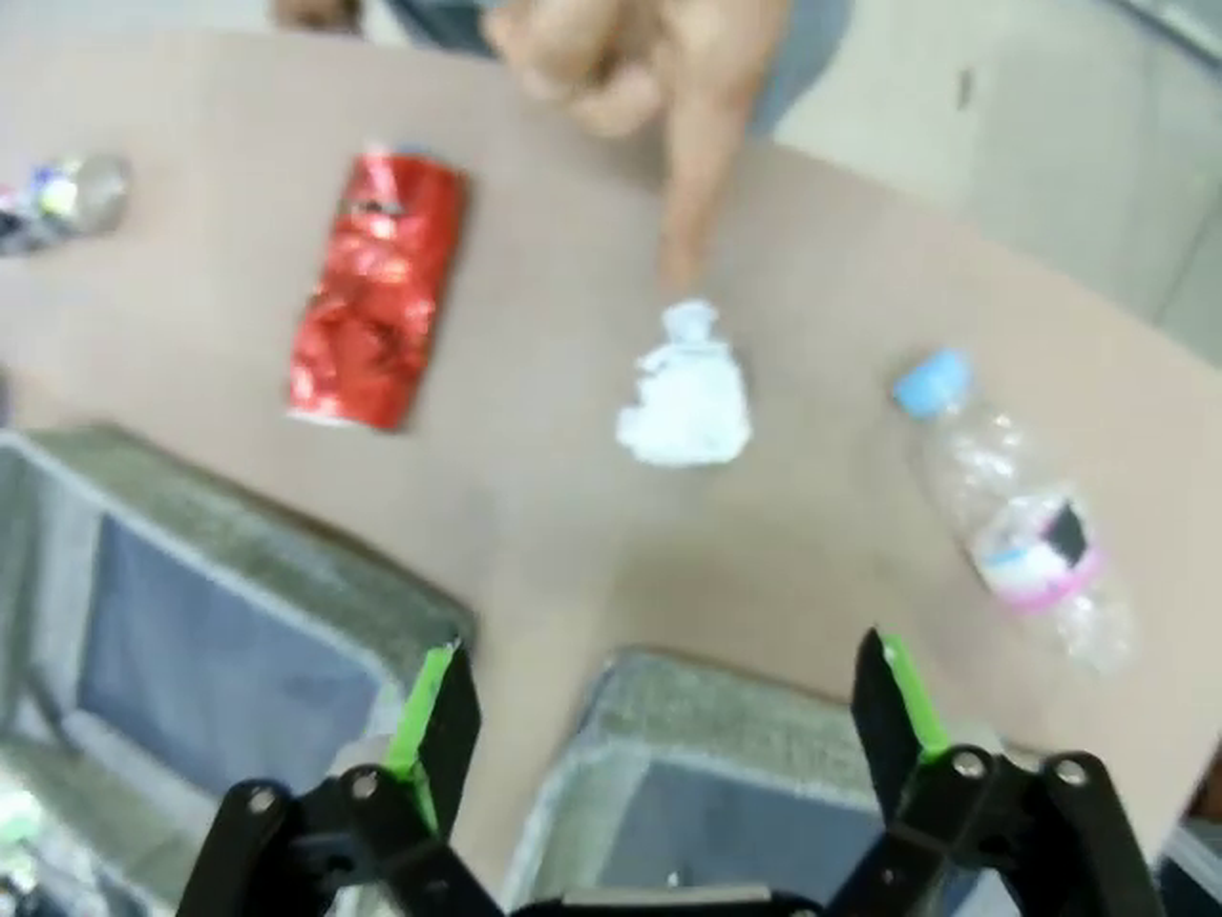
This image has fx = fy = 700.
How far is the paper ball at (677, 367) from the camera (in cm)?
29.1
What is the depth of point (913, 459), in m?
0.301
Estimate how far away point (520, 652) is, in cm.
32.6
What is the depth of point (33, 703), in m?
0.333
